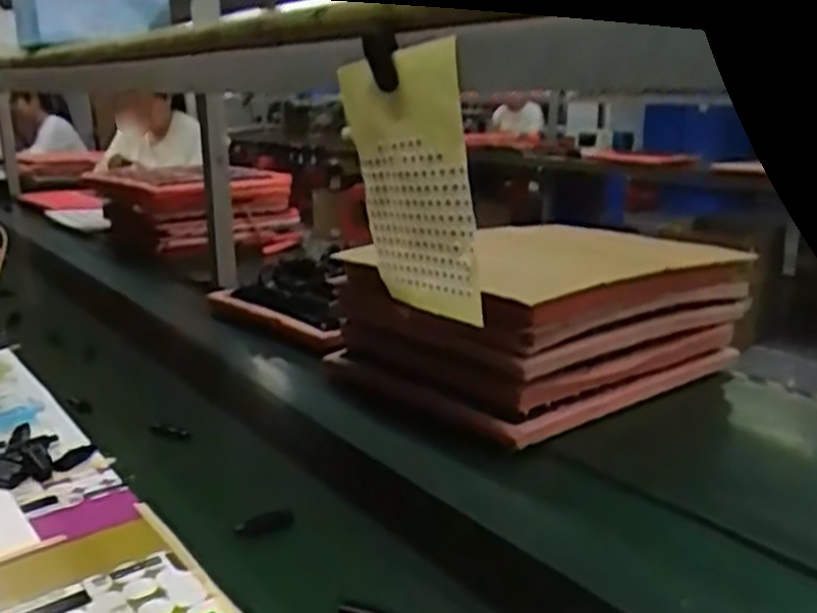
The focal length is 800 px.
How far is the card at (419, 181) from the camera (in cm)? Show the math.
Edge pixels: (428, 41), (459, 322)
Real size: about 13.8 cm
Size in pixels = sqrt((459 - 428)^2 + (322 - 41)^2) = 283 px
Distance = focal length * real size / size in pixels = 800 * 13.8 / 283 = 39.0 cm
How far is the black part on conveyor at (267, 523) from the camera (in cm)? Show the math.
Edge pixels: (234, 534), (293, 514)
Real size: about 5.8 cm
Size in pixels = sqrt((293 - 234)^2 + (534 - 514)^2) = 62 px
Distance = focal length * real size / size in pixels = 800 * 5.8 / 62 = 74.8 cm
